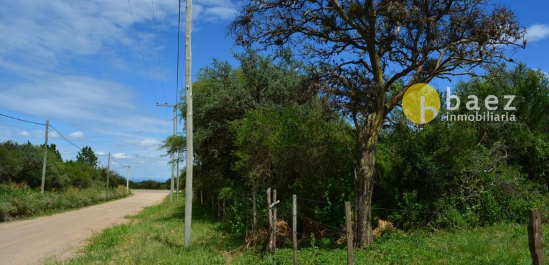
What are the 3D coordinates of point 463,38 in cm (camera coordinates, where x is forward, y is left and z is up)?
(1053, -499, 247)

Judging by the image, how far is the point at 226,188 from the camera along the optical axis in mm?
15172

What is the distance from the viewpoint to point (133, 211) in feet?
98.3

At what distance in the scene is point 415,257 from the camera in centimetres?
842

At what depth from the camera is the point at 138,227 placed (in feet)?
56.0

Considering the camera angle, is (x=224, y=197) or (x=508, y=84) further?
(x=508, y=84)

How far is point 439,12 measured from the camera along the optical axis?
10656 mm

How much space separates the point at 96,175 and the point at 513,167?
58.5 meters

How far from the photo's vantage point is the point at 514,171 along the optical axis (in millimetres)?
14664

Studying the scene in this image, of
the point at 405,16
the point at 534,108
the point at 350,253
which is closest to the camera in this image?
the point at 350,253

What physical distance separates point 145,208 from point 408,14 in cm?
2724

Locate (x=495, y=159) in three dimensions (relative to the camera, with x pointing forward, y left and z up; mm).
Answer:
(14430, -7974, -970)

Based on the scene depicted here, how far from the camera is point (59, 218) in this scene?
76.7ft

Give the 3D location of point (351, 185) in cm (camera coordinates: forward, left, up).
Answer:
(1245, -241, -166)

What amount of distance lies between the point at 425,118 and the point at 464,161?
2159 millimetres

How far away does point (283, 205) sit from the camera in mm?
12773

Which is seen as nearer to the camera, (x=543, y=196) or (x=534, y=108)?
(x=543, y=196)

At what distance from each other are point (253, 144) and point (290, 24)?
4270 mm

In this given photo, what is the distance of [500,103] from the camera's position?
17.8 metres

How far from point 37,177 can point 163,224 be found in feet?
81.9

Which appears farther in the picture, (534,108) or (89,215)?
(89,215)

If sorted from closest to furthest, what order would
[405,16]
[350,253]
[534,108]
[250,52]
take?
[350,253]
[405,16]
[250,52]
[534,108]

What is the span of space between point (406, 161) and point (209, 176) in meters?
10.2
